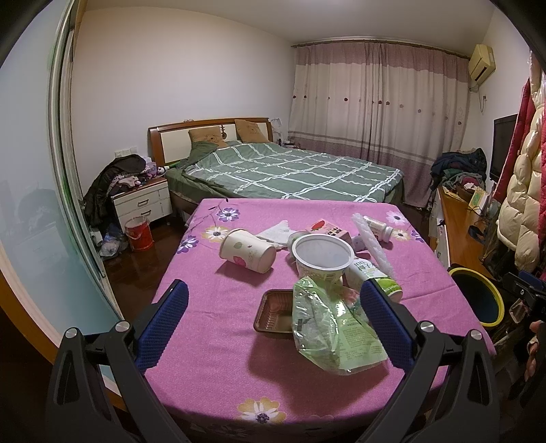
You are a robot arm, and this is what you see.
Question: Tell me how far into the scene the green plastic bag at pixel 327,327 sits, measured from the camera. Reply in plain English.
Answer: About 0.19 m.

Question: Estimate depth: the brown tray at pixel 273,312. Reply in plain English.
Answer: It's roughly 0.27 m from the lens.

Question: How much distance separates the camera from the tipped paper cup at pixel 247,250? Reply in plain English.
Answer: About 0.37 m from the camera.

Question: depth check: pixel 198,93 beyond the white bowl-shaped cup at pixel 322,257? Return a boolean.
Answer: true

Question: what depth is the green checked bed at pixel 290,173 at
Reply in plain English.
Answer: I'd say 1.69 m.

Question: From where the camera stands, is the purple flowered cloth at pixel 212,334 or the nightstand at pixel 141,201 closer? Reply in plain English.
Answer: The purple flowered cloth is the nearer one.

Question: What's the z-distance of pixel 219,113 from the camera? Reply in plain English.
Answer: 2.46 m.

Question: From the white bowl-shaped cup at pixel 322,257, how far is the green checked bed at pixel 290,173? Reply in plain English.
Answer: The distance is about 1.44 m.

